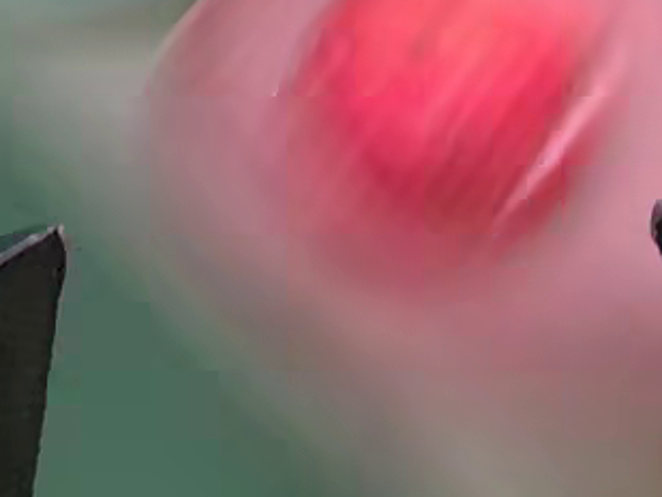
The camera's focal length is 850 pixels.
Query: From where this photo was taken, how far away is the point at (352, 127) in m?
Result: From the lens, the point at (352, 127) is about 0.232 m away.
Query: What's the distance to the point at (393, 202) from the camera position in m?
Result: The point at (393, 202) sits 0.219 m from the camera.
Query: Is the separation between the point at (590, 78) and the camera under 0.41 m?
Result: yes
